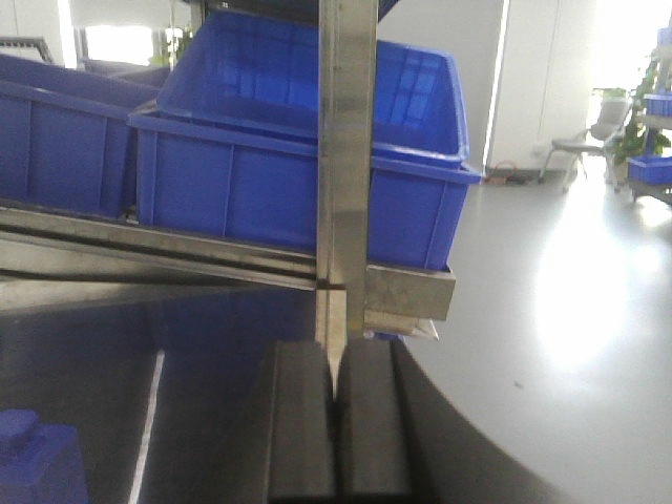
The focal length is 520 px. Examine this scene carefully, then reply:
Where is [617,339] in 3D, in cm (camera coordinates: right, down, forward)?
(117.9, 44.4, 220.1)

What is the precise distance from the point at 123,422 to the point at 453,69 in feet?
2.457

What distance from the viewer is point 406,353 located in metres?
0.109

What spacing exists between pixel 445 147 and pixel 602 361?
1.619 metres

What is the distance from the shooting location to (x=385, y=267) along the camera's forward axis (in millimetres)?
734

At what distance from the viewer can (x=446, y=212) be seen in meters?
0.736

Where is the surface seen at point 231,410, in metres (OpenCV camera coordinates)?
(-0.086, 0.146, 0.431)

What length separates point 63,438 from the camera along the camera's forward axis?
297 mm

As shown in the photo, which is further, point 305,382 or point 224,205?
point 224,205

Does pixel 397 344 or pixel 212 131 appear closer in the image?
pixel 397 344

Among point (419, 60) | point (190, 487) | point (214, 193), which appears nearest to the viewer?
point (190, 487)

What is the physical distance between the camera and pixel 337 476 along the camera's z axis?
0.079 m

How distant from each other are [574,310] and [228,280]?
222.4 centimetres

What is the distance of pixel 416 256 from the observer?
752 millimetres

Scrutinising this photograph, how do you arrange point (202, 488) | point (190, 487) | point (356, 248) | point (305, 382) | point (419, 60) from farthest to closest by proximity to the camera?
point (419, 60) > point (356, 248) > point (190, 487) > point (305, 382) > point (202, 488)

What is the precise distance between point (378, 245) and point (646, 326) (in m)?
2.090

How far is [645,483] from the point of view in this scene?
1403mm

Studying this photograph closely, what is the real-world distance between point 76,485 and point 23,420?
0.054 m

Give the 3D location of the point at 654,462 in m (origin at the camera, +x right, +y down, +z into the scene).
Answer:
(0.898, 0.647, 1.478)

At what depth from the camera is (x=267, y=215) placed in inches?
29.12

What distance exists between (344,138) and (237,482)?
57.2cm

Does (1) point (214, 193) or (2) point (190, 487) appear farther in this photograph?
(1) point (214, 193)

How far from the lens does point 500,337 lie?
222.4 centimetres
